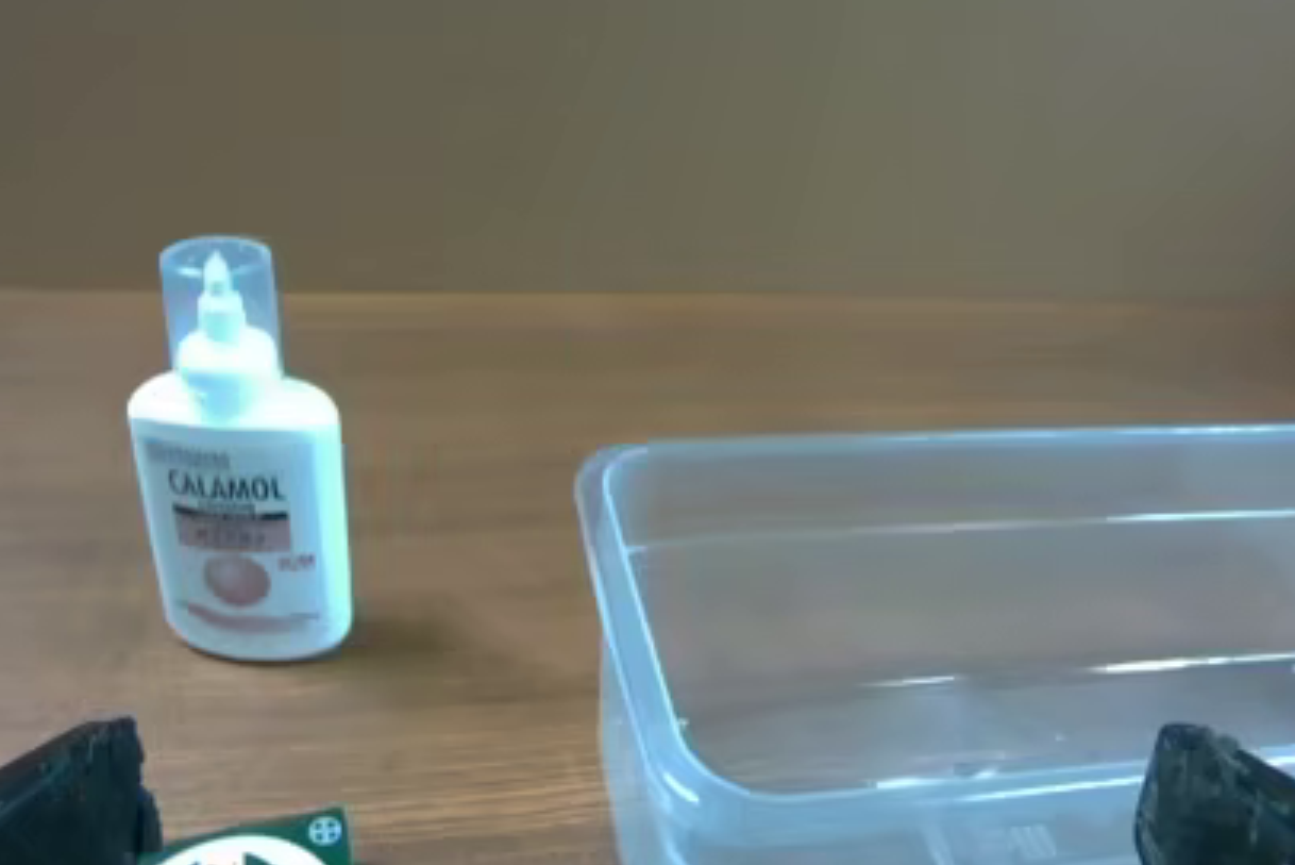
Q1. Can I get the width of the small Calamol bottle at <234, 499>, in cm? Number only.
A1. 6.1

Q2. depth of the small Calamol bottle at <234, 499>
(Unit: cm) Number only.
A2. 30.6

